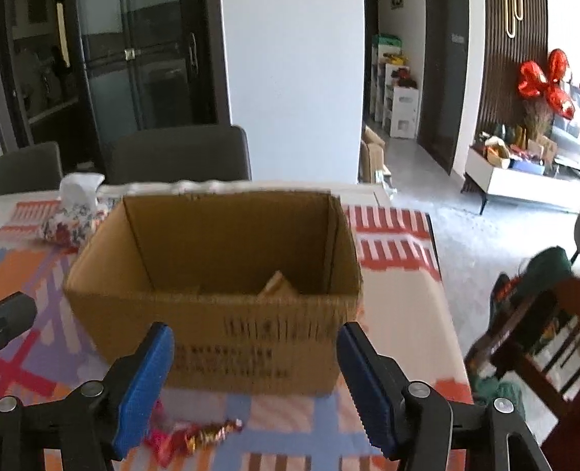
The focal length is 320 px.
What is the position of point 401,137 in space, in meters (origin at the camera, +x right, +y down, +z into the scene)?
(1.304, -1.126, 3.354)

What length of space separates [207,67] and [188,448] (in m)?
1.457

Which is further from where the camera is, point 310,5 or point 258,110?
point 258,110

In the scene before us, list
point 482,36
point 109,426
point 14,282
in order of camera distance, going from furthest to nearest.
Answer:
1. point 482,36
2. point 14,282
3. point 109,426

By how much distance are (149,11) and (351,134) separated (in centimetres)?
113.4

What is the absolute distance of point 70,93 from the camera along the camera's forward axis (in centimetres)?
246.4

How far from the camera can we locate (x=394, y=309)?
38.1 centimetres

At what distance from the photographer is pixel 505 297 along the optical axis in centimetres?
46.0

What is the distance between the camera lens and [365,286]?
418 millimetres

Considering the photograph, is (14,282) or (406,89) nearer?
(14,282)

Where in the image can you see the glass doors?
(128, 43)

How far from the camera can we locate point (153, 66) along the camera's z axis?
126.8cm

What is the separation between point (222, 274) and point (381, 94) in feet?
12.729

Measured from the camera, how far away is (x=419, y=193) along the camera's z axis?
2.263m

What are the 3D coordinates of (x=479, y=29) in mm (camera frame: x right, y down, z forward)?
(1460, -1516, 1649)

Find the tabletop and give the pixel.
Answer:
(301, 442)

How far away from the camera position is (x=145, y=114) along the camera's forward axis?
141.8 centimetres

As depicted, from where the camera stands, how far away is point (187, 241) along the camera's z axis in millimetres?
342

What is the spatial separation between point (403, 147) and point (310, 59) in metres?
2.236
